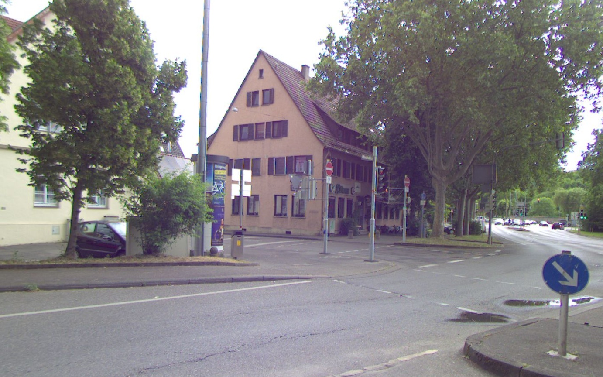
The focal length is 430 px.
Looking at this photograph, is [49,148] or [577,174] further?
[577,174]

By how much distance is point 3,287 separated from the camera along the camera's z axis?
725 centimetres

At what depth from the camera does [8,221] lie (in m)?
19.9

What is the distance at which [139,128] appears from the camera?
1055 cm

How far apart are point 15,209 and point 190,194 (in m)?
13.5

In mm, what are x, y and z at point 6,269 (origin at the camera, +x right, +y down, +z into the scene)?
(-6003, 1574, 8363)

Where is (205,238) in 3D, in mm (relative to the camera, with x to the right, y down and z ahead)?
(-4007, 2012, 17621)

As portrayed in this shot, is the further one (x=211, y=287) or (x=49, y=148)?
(x=49, y=148)

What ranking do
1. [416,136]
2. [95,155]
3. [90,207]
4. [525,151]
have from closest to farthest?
[95,155] → [90,207] → [416,136] → [525,151]

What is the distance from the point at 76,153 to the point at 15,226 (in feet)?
45.0

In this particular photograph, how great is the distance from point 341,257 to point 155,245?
6.98m

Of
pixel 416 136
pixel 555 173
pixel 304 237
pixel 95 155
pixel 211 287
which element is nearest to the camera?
pixel 211 287

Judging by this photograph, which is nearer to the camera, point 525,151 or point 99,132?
point 99,132

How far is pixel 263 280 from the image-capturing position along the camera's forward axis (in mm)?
9423

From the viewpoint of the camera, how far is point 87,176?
10.9 metres

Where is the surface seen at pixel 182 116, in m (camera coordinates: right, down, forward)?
(-3.20, -1.85, 11.48)

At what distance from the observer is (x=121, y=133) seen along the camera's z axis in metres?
9.89

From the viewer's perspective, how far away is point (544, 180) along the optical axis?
5364 cm

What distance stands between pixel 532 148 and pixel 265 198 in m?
21.8

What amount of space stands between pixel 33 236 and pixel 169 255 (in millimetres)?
13846

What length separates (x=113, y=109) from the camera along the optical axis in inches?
366

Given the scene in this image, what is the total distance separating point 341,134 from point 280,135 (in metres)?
5.88

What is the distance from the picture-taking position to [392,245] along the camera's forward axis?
76.1ft
